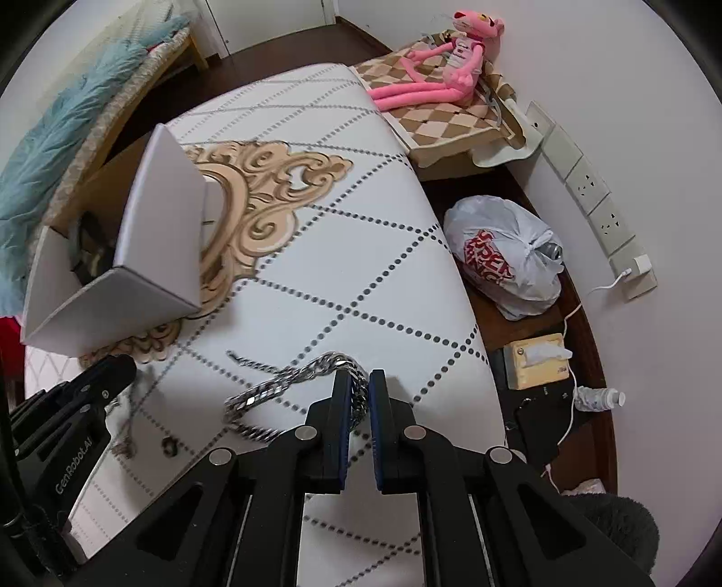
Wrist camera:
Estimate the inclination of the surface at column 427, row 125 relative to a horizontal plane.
About 8 degrees
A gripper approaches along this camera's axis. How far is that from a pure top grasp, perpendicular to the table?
About 20 degrees
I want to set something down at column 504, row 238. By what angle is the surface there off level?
About 28 degrees
